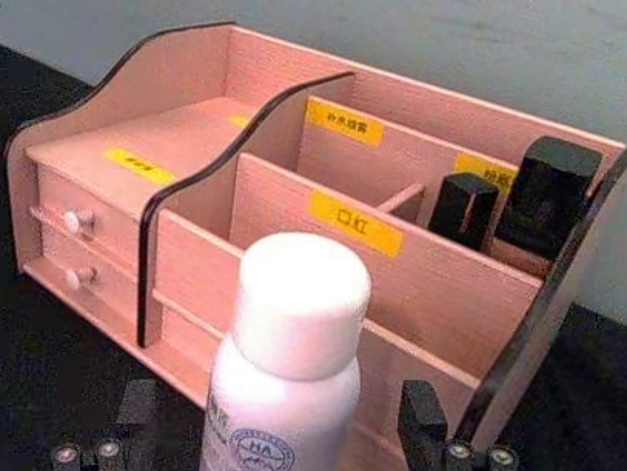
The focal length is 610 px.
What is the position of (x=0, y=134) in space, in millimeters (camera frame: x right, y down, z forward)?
(-288, -93, 528)

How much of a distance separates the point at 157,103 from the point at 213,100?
5.5cm

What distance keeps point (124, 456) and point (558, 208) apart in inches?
7.77

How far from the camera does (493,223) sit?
306mm

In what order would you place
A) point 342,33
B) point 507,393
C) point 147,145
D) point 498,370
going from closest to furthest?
point 498,370 → point 507,393 → point 147,145 → point 342,33

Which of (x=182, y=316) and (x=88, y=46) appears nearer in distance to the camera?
(x=182, y=316)

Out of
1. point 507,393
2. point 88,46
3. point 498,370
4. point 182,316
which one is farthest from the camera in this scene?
point 88,46

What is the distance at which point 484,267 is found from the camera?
0.853ft

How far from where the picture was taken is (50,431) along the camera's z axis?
271 mm

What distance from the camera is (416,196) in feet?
1.062

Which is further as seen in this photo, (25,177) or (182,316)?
(25,177)

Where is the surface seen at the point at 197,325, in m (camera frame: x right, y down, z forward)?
(-0.056, 0.043, 0.290)

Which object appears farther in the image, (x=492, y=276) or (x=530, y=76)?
(x=530, y=76)

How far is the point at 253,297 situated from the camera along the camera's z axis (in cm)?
15.3

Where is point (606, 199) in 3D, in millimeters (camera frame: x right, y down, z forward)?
(119, -15, 260)

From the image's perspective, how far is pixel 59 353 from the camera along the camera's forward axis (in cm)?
31.3

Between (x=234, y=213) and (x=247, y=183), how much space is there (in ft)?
0.069

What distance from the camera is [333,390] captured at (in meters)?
0.166

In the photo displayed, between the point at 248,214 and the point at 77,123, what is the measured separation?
0.407 ft

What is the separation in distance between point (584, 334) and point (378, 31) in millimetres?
258

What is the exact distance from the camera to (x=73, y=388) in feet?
0.969

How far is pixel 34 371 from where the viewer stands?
29.9 centimetres

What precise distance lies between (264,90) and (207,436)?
300 mm
